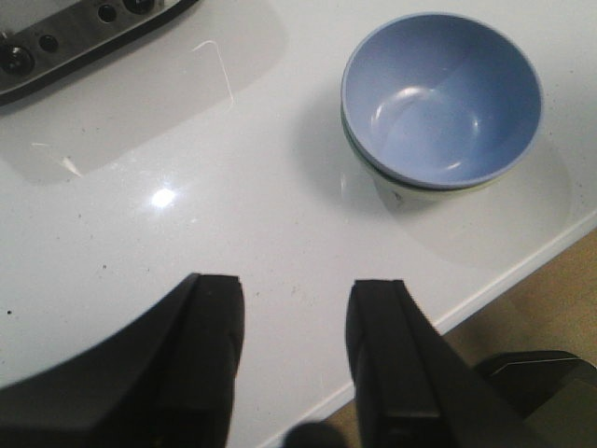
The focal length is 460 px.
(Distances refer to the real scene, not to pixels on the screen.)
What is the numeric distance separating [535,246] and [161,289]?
0.912ft

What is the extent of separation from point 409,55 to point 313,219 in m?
0.146

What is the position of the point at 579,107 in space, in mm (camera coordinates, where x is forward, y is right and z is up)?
(375, 228, 77)

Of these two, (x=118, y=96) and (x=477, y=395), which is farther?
(x=118, y=96)

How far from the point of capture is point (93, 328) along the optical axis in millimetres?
340

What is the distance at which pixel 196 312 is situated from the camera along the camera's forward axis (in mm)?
101

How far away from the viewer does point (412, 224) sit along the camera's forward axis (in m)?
0.349

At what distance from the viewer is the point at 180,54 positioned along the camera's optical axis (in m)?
0.433

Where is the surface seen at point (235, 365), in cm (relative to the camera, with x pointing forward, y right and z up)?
(9.6, -1.3, -3.4)

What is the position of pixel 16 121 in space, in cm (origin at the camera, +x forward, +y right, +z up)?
(42.0, -25.8, 7.4)

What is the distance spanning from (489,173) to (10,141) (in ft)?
1.313

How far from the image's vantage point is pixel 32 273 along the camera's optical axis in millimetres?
361

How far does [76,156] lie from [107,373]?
1.218 feet

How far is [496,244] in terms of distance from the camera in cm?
33.8

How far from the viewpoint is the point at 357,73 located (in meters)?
0.328

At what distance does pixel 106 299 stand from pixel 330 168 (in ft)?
0.657

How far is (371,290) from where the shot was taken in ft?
0.357

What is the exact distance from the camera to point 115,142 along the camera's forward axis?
0.402 m

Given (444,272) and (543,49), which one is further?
(543,49)

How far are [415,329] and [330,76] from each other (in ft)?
1.129

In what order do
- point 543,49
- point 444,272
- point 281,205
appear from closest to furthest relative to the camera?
point 444,272 < point 281,205 < point 543,49

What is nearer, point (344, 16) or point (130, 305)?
point (130, 305)

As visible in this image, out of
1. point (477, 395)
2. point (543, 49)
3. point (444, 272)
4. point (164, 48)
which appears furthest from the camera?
point (164, 48)
